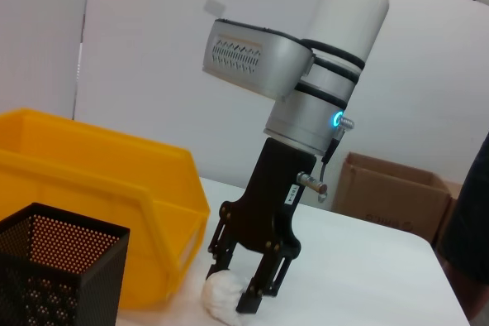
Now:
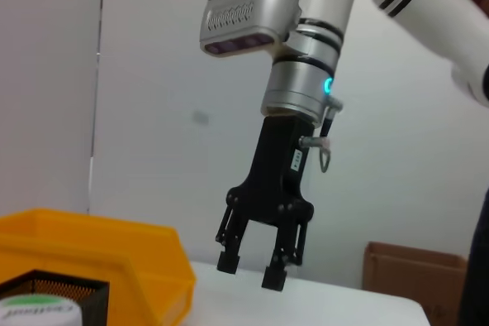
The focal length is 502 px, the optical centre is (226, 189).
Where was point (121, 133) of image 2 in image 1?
[118, 17]
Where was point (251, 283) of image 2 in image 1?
hidden
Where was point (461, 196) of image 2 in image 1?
[449, 115]
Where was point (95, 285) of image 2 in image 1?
[111, 231]
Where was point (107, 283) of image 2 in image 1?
[127, 230]
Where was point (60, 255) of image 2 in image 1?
[62, 180]
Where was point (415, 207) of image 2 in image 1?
[402, 121]
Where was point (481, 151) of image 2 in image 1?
[479, 70]
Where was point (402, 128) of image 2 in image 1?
[404, 37]
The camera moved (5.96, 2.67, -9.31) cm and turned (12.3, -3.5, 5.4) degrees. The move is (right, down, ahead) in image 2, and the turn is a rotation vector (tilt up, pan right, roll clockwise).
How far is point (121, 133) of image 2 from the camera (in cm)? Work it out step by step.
Match in image 1: (118, 17)
Lens distortion: small
Corrected for the turn = (118, 17) rotated by (-12.3, 3.5, -5.4) degrees = (144, 141)
Disparity in x = 144 - 121 = 23 px
Pixels from centre = 144 - 226 = -82 px
Depth = (focal length * move right - pixels from centre * move ahead) / disparity = (502 * 5.96 - (-82) * (-9.31)) / 23 = (2991.92 - 763.42) / 23 = 2228.5 / 23 = 96.9 cm
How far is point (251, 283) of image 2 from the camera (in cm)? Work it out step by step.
Match in image 1: hidden, so can't triangulate
Estimated depth: about 82.0 cm
